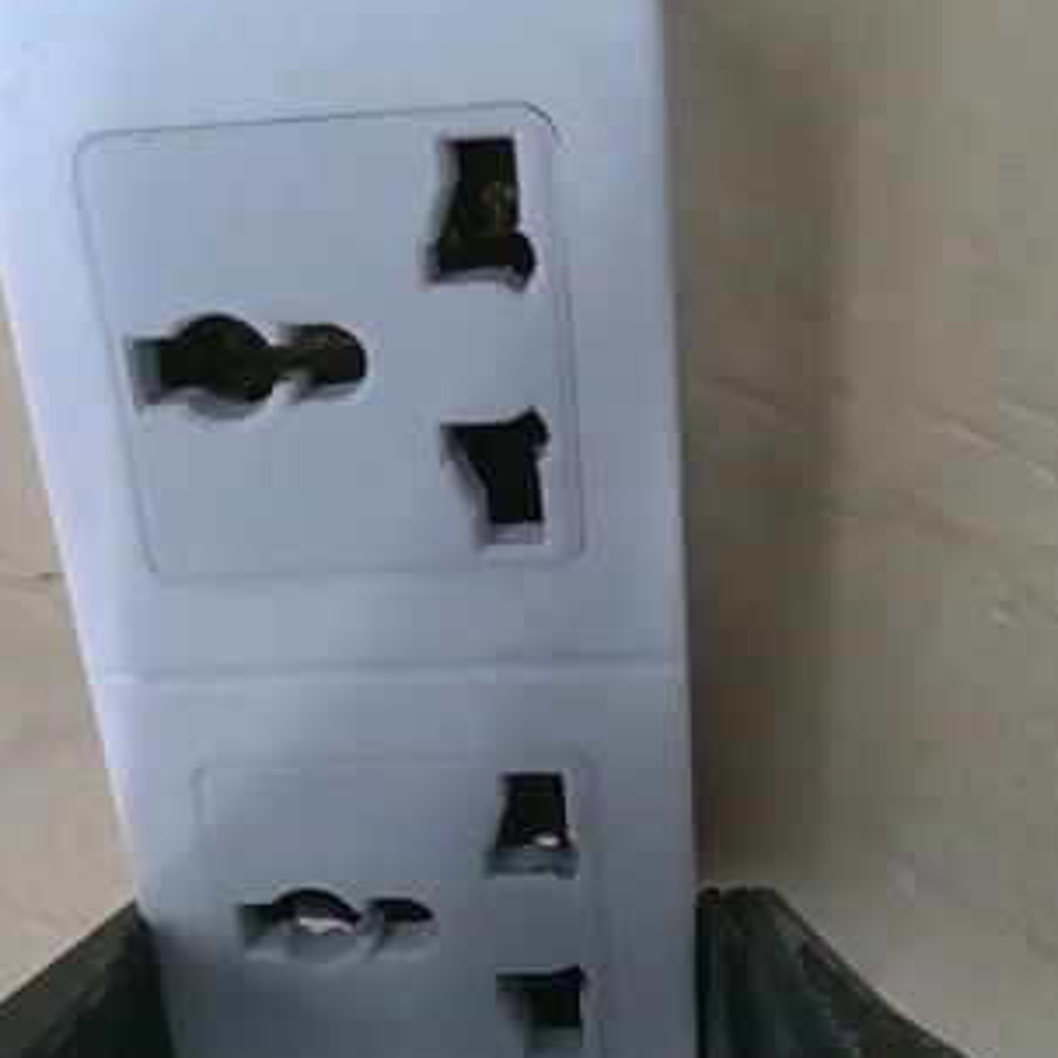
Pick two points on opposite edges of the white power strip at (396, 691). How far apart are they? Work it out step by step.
Physical size: about 4.8 cm
Edges: (94, 706), (687, 678)
Apparent size = sqrt((687 - 94)^2 + (706 - 678)^2) = 594 px
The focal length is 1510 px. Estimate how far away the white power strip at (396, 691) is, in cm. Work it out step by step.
Depth = focal length * physical size / apparent size = 1510 * 4.8 / 594 = 12.2 cm
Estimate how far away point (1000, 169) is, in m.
0.12
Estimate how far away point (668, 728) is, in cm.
11.7
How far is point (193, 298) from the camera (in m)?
0.10
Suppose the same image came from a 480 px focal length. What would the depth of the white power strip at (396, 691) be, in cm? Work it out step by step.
Depth = focal length * physical size / apparent size = 480 * 4.8 / 594 = 3.9 cm
